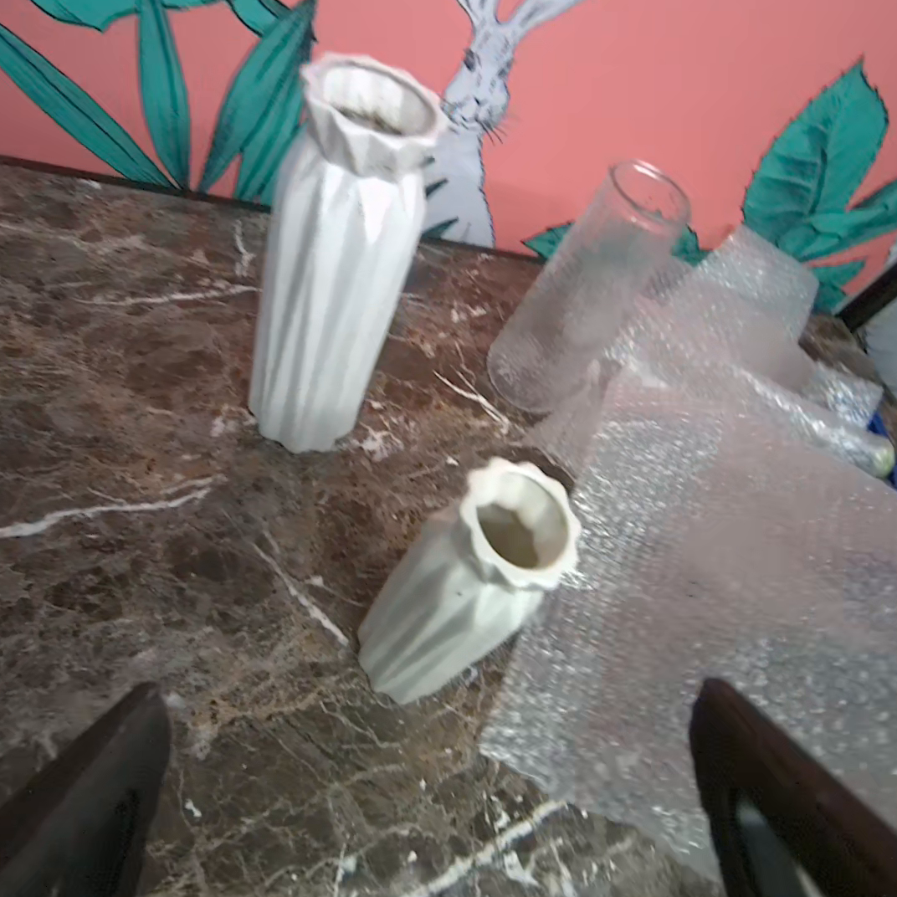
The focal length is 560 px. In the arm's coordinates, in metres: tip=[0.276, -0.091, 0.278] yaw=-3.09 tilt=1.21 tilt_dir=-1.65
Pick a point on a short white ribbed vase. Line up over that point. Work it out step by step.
Short white ribbed vase: at (488, 557)
Spot straight below the gripper: (257, 847)
Error right in the image ≈ 0.052 m
Error up in the image ≈ 0.069 m
Image right, in the arm's axes = (cos(yaw), sin(yaw)) = (cos(-3.09), sin(-3.09)) = (-0.999, -0.052)
Image up, in the arm's axes = (-sin(yaw), cos(yaw)) = (0.052, -0.999)
Move = error right × image right + error up × image up = 0.052 × (-0.999, -0.052) + 0.069 × (0.052, -0.999) = (-0.048, -0.072) m
New position = tip + move = (0.276, -0.091) + (-0.048, -0.072) = (0.228, -0.163) m
Distance to move = √((-0.048)² + (-0.072)²) = 0.087 m
Lined up before the move (within 0.02 m)? 0.087 ≥ 0.02, so no
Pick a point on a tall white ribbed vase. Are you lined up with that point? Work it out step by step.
Tall white ribbed vase: at (349, 194)
Spot straight below the gripper: (257, 847)
Error right in the image ≈ -0.022 m (measured parallel to the ground, though from here the point appears right of the landing spot)
Error up in the image ≈ 0.213 m
Image right, in the arm's axes = (cos(yaw), sin(yaw)) = (cos(-3.09), sin(-3.09)) = (-0.999, -0.052)
Image up, in the arm's axes = (-sin(yaw), cos(yaw)) = (0.052, -0.999)
Move = error right × image right + error up × image up = -0.022 × (-0.999, -0.052) + 0.213 × (0.052, -0.999) = (0.033, -0.212) m
New position = tip + move = (0.276, -0.091) + (0.033, -0.212) = (0.309, -0.303) m
Distance to move = √(0.033² + (-0.212)²) = 0.215 m
Lined up (within 0.02 m)? 0.215 ≥ 0.02, so no
